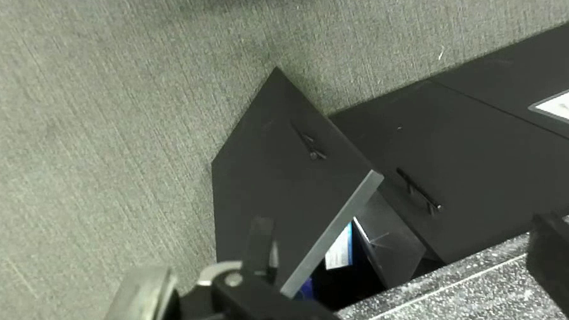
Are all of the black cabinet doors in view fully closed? No, one is open
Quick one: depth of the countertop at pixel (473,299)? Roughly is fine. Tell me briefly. Roughly 55 cm.
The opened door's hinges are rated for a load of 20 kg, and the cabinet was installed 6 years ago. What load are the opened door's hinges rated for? 20 kg
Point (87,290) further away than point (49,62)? Yes
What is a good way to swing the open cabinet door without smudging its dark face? Pull or push it by its handle
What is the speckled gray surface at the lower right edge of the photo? A countertop
